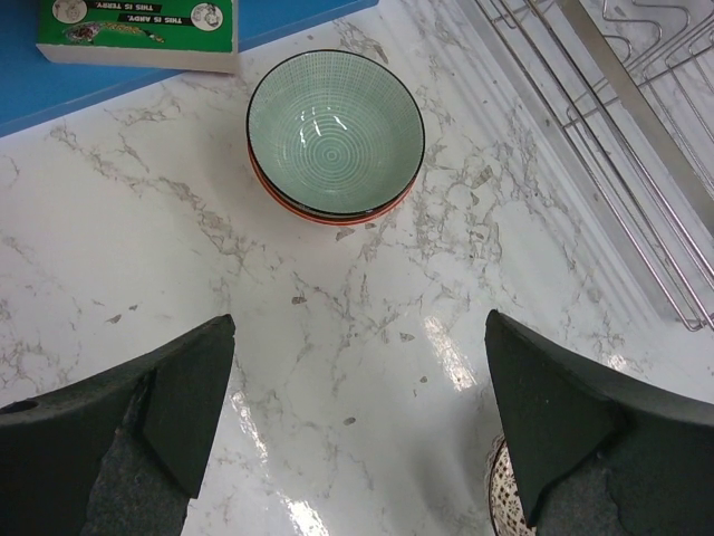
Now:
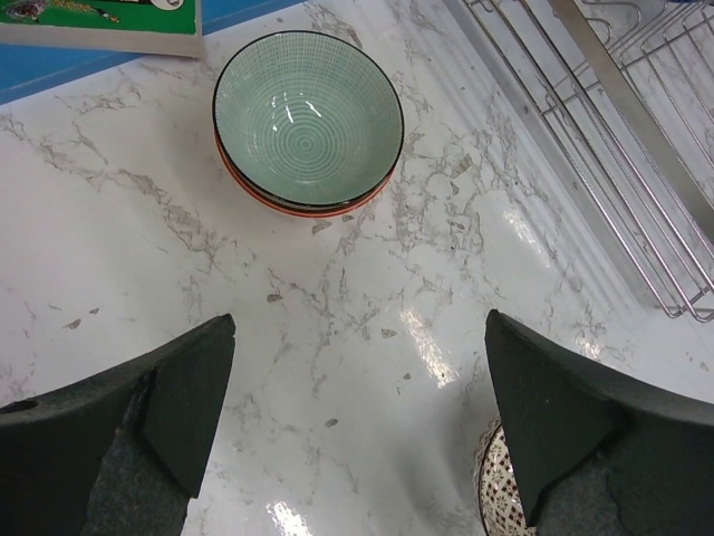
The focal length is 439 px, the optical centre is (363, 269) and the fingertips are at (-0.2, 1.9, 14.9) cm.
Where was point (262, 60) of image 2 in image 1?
[293, 77]
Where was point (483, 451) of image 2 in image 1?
[495, 454]
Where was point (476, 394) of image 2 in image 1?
[491, 400]
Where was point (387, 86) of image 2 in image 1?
[410, 101]
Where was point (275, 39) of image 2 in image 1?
[305, 58]
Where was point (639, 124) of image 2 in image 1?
[657, 140]
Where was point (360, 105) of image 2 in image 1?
[384, 119]
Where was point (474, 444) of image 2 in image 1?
[487, 447]
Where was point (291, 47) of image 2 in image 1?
[320, 65]
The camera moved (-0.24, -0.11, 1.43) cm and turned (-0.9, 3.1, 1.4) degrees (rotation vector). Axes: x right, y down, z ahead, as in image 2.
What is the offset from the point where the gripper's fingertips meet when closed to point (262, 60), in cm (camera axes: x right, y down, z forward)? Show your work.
Match in image 1: (293, 77)
Lens distortion: small
Without the rotation = (293, 77) rotated by (0.9, -3.1, -1.4) degrees = (263, 69)
Shift in y = 69 − 60 = 9 px, too small to triangulate
Depth by eye ≈ 26.2 cm
Right of the camera = (x − centre x) × depth ÷ focal length = (262 − 363) × 26.2 ÷ 439 = -6.0 cm
Down from the camera = (y − centre y) × depth ÷ focal length = (60 − 269) × 26.2 ÷ 439 = -12.5 cm
From the fingertips = (right, down, depth) − fingertips = (-6.0, -12.5, 26.2) − (-0.2, 1.9, 14.9) = (-5.8, -14.4, 11.3) cm
If I closed now, would that point be between the fingertips? no
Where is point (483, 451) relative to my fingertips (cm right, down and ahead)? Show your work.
Match in image 1: (495, 454)
Lens distortion: small
Without the rotation = (495, 454) rotated by (0.9, -3.1, -1.4) degrees = (473, 440)
Shift in y = 440 − 451 = -11 px
Pixels from centre = 440 − 269 = 171 px
Depth = (focal length × move down − pixels from centre × move ahead) ÷ shift = (439 × (-0.11) − 171 × 1.43) ÷ (-11) = (-48.29 − 244.53) ÷ (-11) = -292.82 ÷ (-11) = 26.6 cm
Right of the camera = (x − centre x) × depth ÷ focal length = (483 − 363) × 26.6 ÷ 439 = 7.3 cm
Down from the camera = (y − centre y) × depth ÷ focal length = (451 − 269) × 26.6 ÷ 439 = 11.0 cm
From the fingertips = (right, down, depth) − fingertips = (7.3, 11.0, 26.6) − (-0.2, 1.9, 14.9) = (7.5, 9.1, 11.7) cm
If I closed now, would that point be between the fingertips? no
